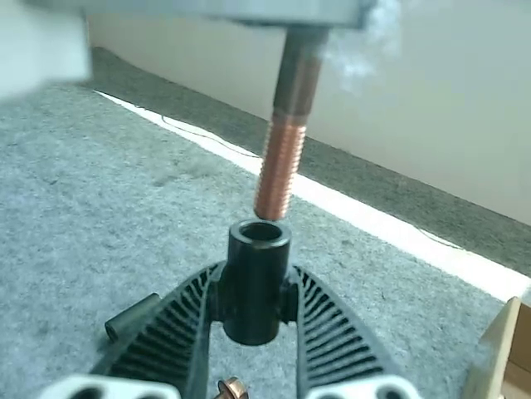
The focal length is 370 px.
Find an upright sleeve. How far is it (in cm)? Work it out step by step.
Location: (258, 283)
Edges: (219, 278), (285, 286)
Size in the image = sqrt((285 - 219)^2 + (286 - 278)^2) = 66 px
Physical size ≈ 1.9 cm
Depth = focal length * physical size / size in the image = 370 * 1.9 / 66 = 10.7 cm
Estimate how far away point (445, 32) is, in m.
0.390
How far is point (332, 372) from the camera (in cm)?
7.7
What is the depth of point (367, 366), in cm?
7.7
